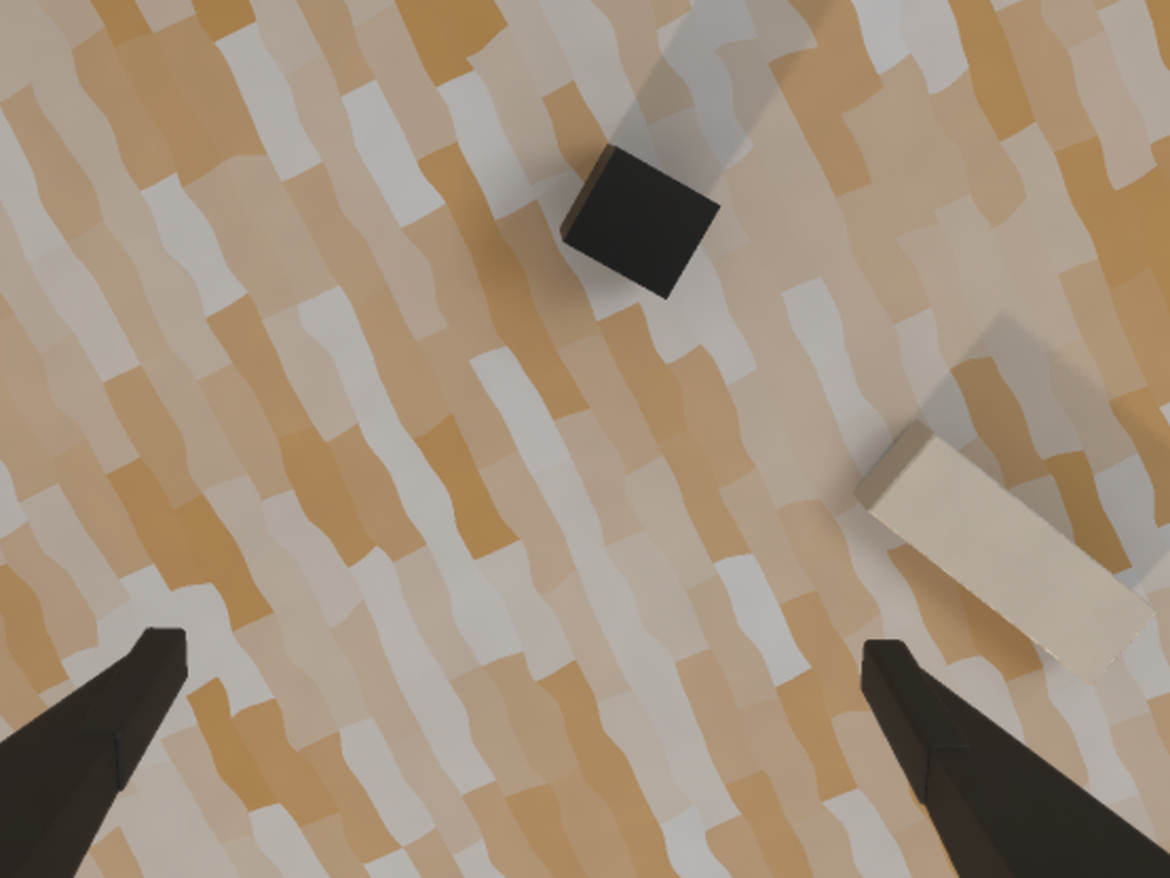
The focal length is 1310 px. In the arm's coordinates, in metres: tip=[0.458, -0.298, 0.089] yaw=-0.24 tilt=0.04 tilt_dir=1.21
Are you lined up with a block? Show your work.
Block: pixel (638, 220)
Where the gripper would land: (526, 387)
Offset right in the image ≈ 0.025 m
Offset up in the image ≈ 0.046 m
Image right, in the arm's axes = (cos(yaw), sin(yaw)) = (cos(-0.24), sin(-0.24)) = (0.971, -0.238)
Image up, in the arm's axes = (-sin(yaw), cos(yaw)) = (0.238, 0.971)
Move = offset right × image right + offset up × image up = 0.025 × (0.971, -0.238) + 0.046 × (0.238, 0.971) = (0.035, 0.039) m
Goal = tip + move = (0.458, -0.298) + (0.035, 0.039) = (0.493, -0.259) m
Distance to move = √(0.035² + 0.039²) = 0.052 m
Lined up (within 0.02 m)? 0.052 ≥ 0.02, so no
